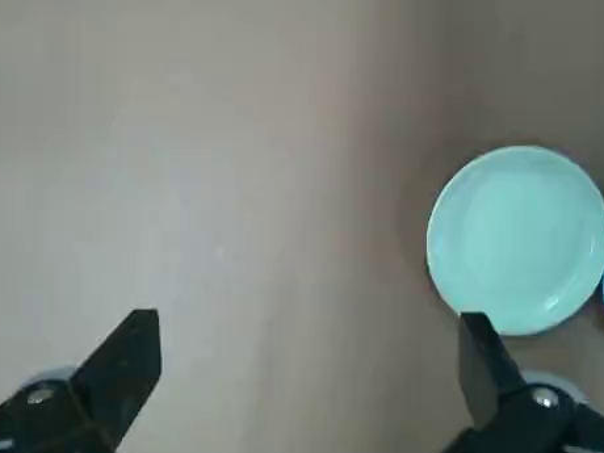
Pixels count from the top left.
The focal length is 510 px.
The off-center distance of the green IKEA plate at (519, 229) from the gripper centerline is 19.6 cm to the right.
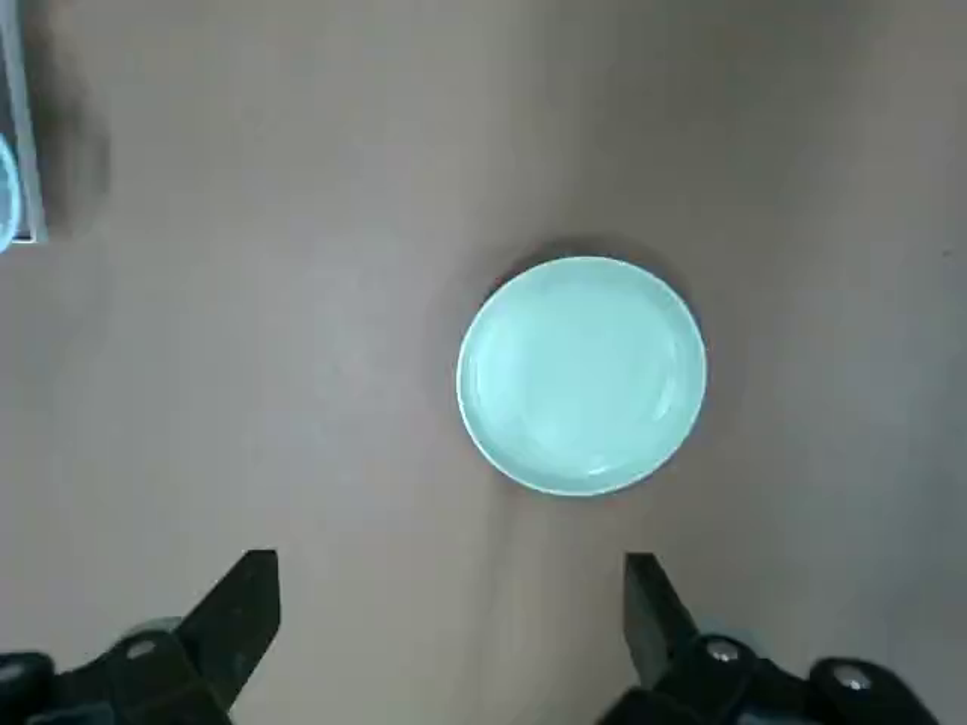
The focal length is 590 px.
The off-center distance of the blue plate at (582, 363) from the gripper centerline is 8.2 cm to the right.
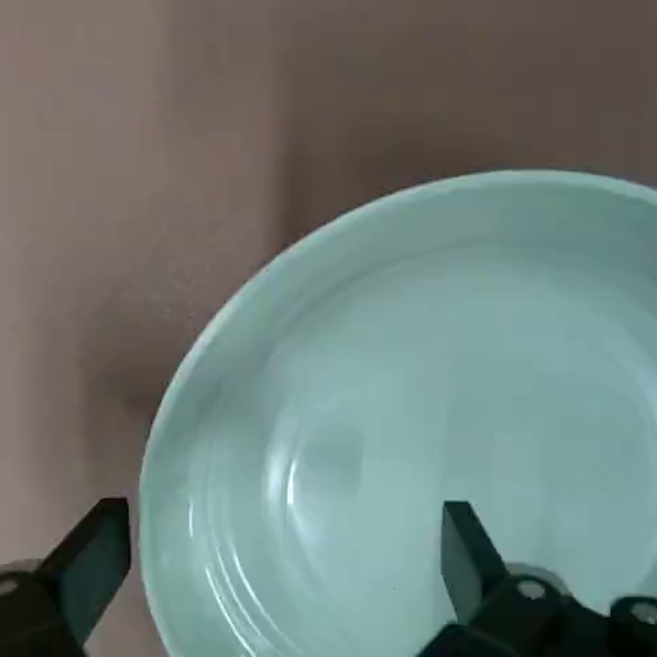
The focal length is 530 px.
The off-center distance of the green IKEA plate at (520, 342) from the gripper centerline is 7.0 cm to the right.
